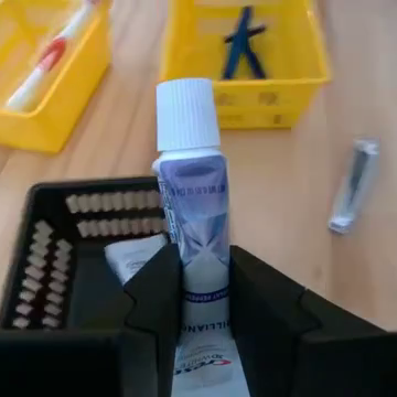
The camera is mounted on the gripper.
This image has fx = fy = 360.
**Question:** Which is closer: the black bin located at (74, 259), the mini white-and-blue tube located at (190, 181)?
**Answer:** The mini white-and-blue tube.

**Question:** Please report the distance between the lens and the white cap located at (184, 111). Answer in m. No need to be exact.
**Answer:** It's roughly 0.09 m from the lens.

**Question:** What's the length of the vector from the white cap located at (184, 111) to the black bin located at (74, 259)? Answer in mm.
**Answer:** Roughly 168 mm.

